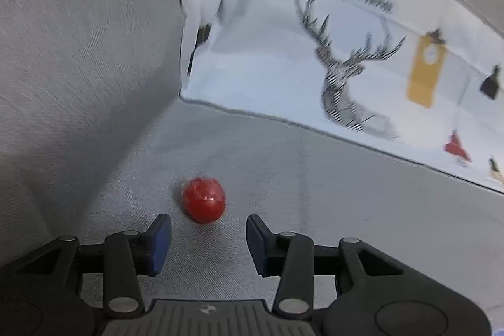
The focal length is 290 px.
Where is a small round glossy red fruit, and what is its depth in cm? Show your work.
Pixel: (204, 199)
Edges: (204, 177), (204, 223)
Size in the image = 223 - 177 = 46 px
Physical size ~ 3.4 cm
Depth = focal length * physical size / size in the image = 290 * 3.4 / 46 = 21.4 cm
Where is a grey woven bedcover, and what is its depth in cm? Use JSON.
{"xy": [296, 187], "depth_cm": 25.6}
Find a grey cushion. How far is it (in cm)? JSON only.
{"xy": [24, 66], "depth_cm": 8.6}
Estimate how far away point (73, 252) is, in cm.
8.2
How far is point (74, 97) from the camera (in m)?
0.110
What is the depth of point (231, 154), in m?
0.269
